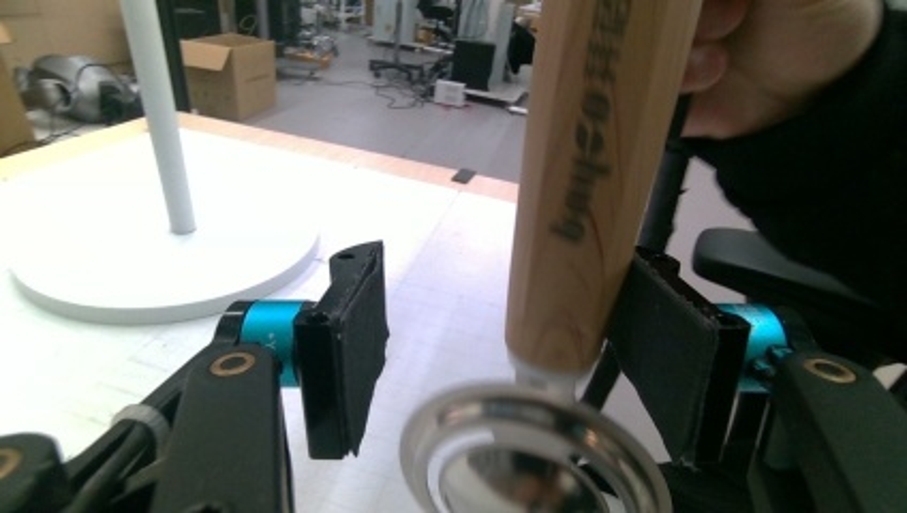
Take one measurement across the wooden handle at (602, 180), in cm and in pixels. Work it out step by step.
Actual size ≈ 2.3 cm
Edges: (525, 161), (649, 192)
Apparent size = √((649 - 525)² + (192 - 161)²) = 128 px
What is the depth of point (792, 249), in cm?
23.9
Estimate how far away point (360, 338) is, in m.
0.085
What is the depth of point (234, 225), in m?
0.384
